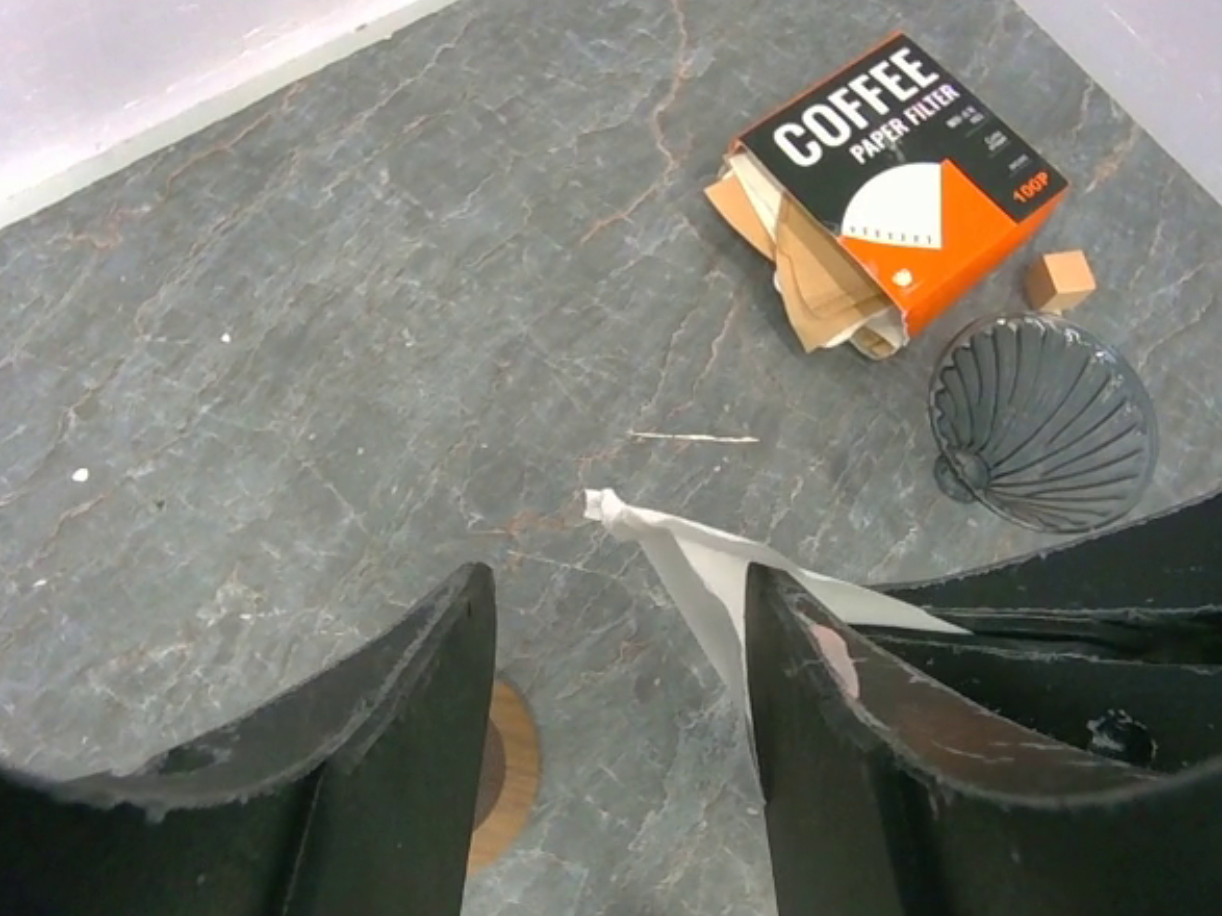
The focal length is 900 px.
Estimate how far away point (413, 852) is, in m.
0.089
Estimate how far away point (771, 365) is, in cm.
49.7
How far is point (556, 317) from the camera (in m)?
0.494
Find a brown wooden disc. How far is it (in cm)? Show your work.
Pixel: (513, 740)
Edge pixels: (498, 854), (520, 699)
Size in the image = √((520 - 498)² + (854 - 699)²) = 157 px
True size ≈ 6.8 cm
Depth = focal length · true size / size in the image = 900 · 6.8 / 157 = 39.0 cm
